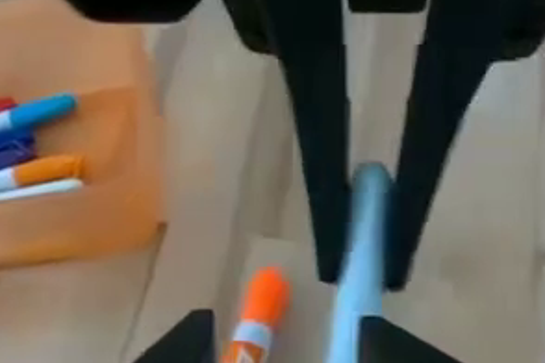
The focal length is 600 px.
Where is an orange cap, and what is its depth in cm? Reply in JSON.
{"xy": [267, 293], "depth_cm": 27.5}
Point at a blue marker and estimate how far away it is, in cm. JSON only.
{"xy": [41, 110], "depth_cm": 34.0}
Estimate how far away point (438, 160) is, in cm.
12.7
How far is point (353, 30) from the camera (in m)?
0.363
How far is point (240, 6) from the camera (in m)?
0.148
